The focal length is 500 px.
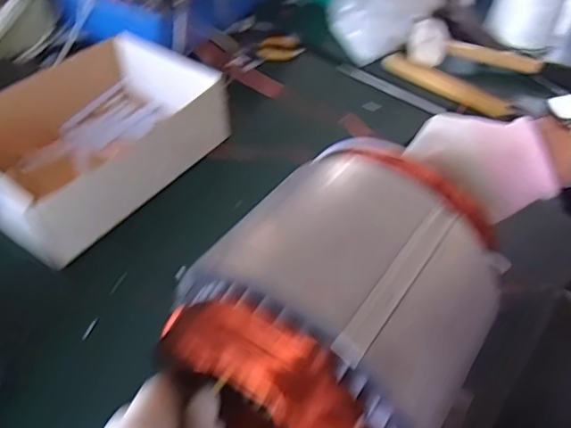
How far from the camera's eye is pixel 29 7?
0.672 m

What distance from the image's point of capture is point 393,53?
0.706 m

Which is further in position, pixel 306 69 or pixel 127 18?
pixel 306 69

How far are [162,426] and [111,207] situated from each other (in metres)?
0.276

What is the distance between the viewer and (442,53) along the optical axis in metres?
0.689

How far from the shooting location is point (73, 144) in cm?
56.7

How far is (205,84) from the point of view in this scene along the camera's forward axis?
55.1 cm

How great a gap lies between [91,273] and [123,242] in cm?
4.1

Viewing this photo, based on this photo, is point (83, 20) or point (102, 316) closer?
point (102, 316)

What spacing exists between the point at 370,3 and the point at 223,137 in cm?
30.8

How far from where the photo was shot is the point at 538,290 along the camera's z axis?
1.936 feet

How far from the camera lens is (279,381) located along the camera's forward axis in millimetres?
204

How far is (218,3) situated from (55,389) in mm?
519

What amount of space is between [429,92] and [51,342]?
1.755ft

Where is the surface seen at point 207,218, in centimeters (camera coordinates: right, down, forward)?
(-8.1, 0.4, 51.6)

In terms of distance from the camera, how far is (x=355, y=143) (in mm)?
312

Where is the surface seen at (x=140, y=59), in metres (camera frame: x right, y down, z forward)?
(-0.174, -0.186, 0.596)

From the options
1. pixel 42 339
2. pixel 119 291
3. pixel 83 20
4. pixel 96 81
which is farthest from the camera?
pixel 83 20

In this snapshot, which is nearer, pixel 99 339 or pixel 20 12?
pixel 99 339

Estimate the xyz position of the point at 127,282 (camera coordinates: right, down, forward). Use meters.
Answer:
(-0.151, 0.065, 0.473)

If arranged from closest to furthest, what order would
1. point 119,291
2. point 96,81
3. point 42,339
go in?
point 42,339 → point 119,291 → point 96,81

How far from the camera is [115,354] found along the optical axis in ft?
1.446

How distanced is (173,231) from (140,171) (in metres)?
0.068
